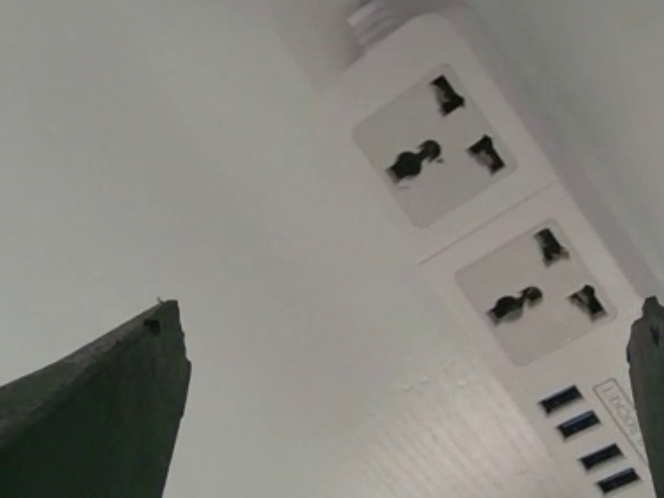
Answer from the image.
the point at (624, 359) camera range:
20.4 cm.
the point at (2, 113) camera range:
28.7 cm.
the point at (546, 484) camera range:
26.3 cm.
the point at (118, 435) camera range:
11.6 cm.
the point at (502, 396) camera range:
25.7 cm.
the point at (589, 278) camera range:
20.0 cm.
